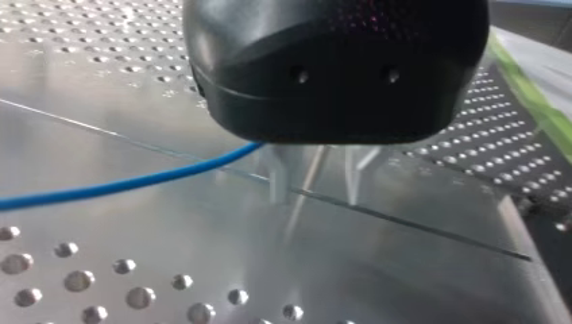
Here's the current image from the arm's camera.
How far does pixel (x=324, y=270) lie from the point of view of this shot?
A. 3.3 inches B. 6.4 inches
B

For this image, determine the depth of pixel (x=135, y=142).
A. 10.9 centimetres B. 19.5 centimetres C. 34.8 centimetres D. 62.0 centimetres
B

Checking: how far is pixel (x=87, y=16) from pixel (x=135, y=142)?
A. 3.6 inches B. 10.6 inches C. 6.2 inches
C

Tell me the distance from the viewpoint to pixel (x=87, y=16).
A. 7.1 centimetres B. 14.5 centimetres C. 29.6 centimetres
C

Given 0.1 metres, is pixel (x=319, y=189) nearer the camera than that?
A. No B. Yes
A

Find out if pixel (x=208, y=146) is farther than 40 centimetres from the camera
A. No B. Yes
A

